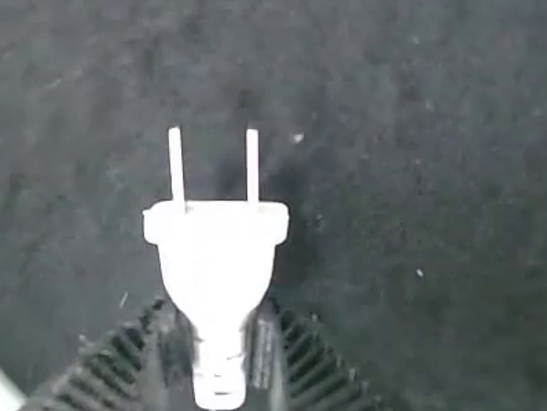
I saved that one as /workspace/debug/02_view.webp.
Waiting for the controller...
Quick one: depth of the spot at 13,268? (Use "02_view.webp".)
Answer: 14 cm
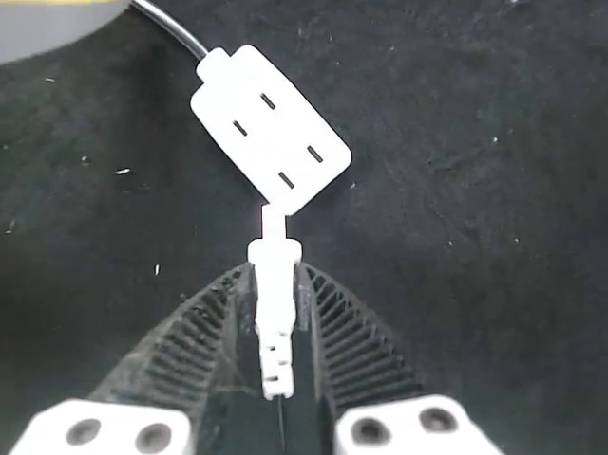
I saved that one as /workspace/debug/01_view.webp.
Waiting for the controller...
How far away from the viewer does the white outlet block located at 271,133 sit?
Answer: 13 cm
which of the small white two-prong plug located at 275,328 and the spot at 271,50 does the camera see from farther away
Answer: The spot at 271,50
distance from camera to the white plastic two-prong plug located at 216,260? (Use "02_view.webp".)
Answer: 11 cm
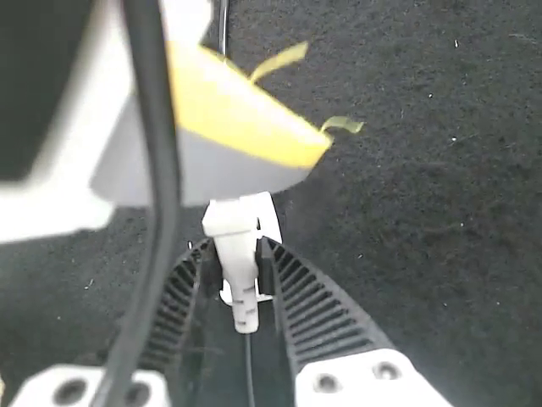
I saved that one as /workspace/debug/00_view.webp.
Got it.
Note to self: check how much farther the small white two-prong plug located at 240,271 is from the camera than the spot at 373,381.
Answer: 5 cm
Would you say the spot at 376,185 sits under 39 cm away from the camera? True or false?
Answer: True
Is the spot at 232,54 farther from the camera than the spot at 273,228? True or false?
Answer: True
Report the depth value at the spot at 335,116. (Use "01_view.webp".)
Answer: 15 cm
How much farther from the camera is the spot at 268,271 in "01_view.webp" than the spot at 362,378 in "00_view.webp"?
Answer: 5 cm
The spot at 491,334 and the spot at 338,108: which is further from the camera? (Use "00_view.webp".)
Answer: The spot at 338,108
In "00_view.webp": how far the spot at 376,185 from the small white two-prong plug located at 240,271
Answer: 10 cm
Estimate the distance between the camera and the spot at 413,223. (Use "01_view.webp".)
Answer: 16 cm
